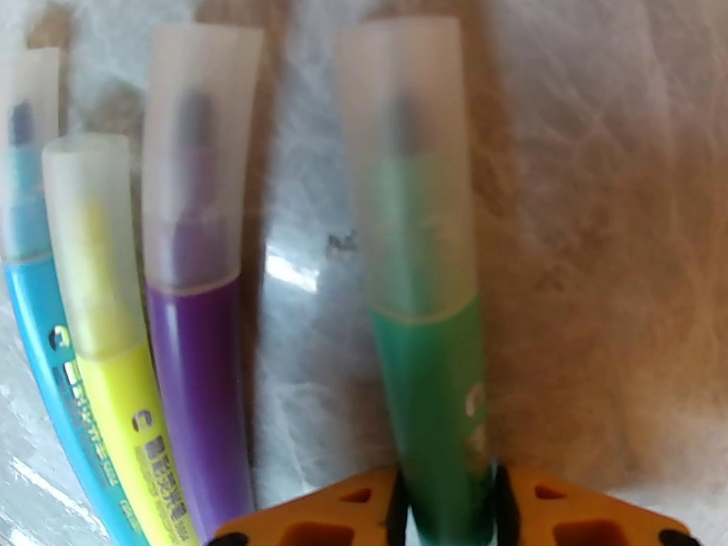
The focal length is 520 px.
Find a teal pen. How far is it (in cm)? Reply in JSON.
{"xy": [398, 68], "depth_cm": 5.5}
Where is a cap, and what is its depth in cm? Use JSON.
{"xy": [202, 68], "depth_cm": 5.8}
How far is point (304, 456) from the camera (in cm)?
9.0
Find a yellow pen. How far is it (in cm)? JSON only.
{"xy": [84, 168], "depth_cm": 6.3}
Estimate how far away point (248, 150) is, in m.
0.070
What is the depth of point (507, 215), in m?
0.071
